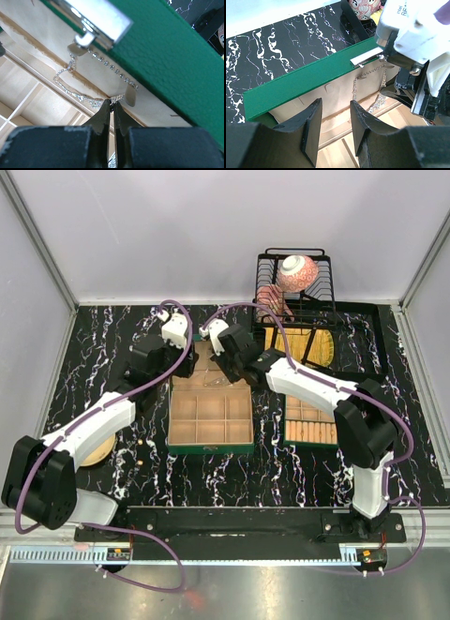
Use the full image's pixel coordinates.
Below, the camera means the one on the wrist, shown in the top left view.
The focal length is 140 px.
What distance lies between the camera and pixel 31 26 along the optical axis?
11.7 cm

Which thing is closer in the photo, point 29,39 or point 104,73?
point 104,73

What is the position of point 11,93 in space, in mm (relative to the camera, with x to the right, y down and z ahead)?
(-169, 13, 226)

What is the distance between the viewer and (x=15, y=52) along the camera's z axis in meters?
0.176

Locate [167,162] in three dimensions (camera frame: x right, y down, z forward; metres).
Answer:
(0.012, 0.016, 0.029)

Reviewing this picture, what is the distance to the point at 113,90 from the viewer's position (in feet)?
0.412

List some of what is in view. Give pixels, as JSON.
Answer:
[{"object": "thin sparkly chain", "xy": [120, 75]}, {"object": "silver latch", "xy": [102, 17]}]

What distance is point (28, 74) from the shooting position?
22.9 centimetres

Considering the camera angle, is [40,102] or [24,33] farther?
[40,102]

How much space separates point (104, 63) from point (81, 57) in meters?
0.027

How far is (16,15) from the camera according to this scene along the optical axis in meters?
0.117

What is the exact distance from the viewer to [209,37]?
21.4cm

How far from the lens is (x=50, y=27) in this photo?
0.309 feet

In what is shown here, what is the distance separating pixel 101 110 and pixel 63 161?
0.081 meters

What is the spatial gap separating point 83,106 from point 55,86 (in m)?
0.047

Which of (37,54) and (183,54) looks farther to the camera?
(37,54)

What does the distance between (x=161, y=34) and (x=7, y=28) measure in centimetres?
15.7

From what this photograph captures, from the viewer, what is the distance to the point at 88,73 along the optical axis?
0.127 m
